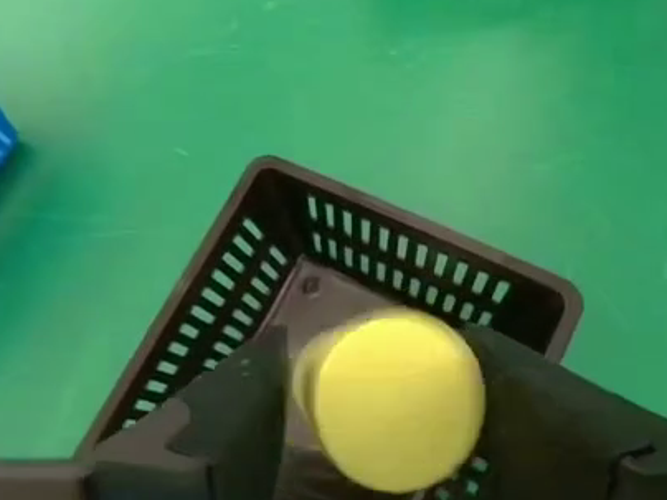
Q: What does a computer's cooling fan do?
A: It moves air to carry heat away from the parts inside.
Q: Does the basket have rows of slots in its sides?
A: Yes, its sides have rows of small slots.
Q: Does the gap between the lens and the smooth yellow cylinder at (390, 396) exceed 5 centimetres? Answer in JSON.
A: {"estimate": true}
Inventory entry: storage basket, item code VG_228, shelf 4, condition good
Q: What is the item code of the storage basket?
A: VG_228
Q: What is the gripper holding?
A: A round yellow object
Q: What is the distance between the black slotted-plastic bin at (453, 292) and the smooth yellow cylinder at (390, 396), measured point to point (centimetres)? Answer in JSON.
A: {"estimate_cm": 10.5}
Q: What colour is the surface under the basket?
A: Green
